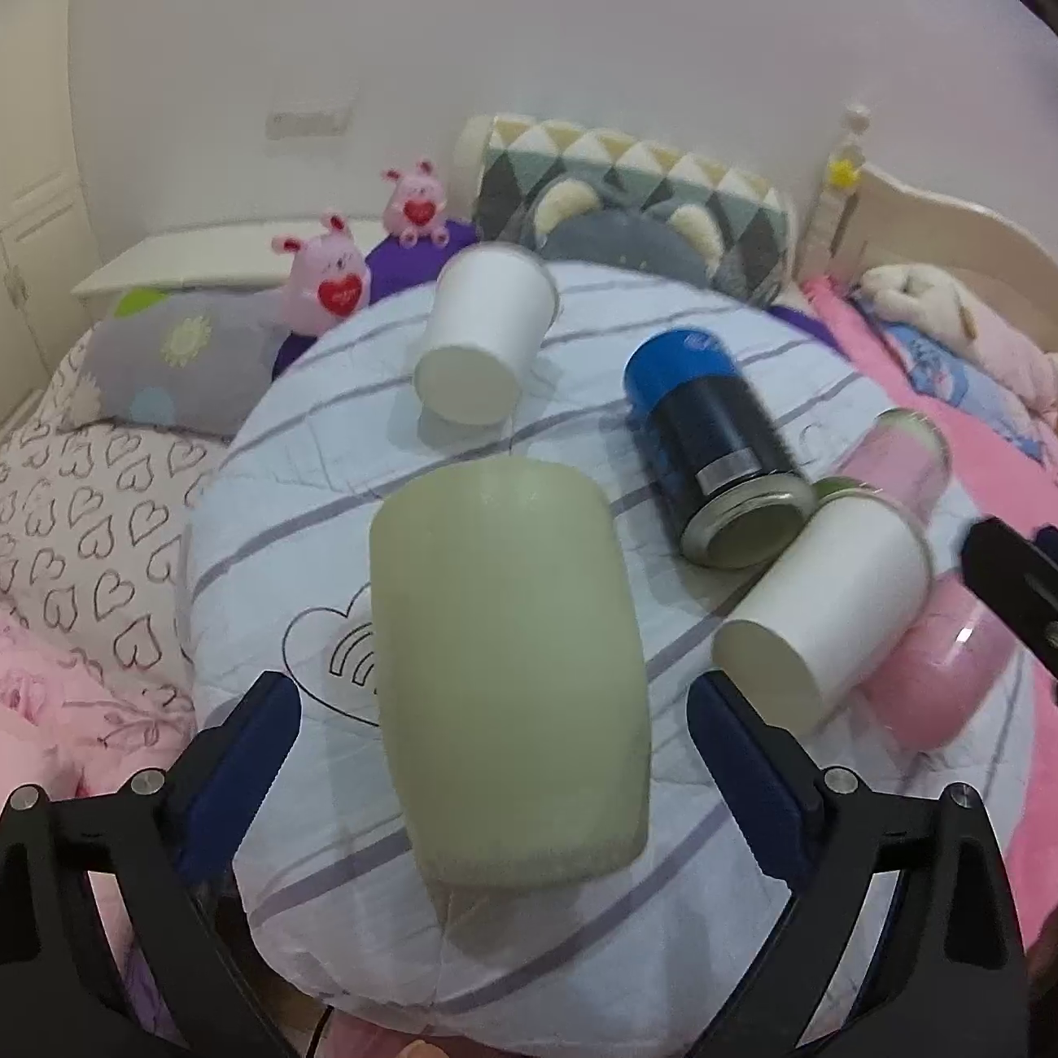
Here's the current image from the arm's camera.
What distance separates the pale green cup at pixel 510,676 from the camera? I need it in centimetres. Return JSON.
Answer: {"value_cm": 10.6}
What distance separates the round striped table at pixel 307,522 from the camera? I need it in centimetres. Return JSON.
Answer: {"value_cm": 20.6}
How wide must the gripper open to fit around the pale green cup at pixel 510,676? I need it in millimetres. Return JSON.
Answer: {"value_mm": 69}
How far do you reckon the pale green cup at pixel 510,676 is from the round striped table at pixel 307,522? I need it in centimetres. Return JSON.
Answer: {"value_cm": 13.5}
